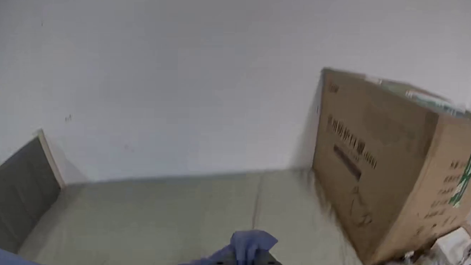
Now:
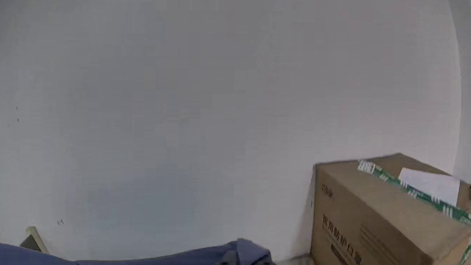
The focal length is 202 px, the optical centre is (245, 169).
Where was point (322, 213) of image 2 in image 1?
[327, 114]
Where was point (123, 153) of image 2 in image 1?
[142, 40]
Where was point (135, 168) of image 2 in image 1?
[151, 54]
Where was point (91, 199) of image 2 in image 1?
[104, 88]
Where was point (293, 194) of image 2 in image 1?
[300, 94]
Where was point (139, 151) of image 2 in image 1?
[158, 37]
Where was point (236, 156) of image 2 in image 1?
[248, 47]
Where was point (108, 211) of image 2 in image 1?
[119, 98]
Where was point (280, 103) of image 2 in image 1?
[292, 5]
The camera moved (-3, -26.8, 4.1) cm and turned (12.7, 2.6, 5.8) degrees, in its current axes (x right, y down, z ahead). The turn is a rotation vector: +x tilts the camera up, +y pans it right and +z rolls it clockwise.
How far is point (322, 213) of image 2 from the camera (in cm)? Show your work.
Match in image 1: (327, 114)
Lens distortion: too large to triangulate
Depth by eye ≈ 80.5 cm
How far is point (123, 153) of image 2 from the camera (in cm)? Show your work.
Match in image 1: (142, 40)
Lens distortion: too large to triangulate
Depth by eye ≈ 67.6 cm
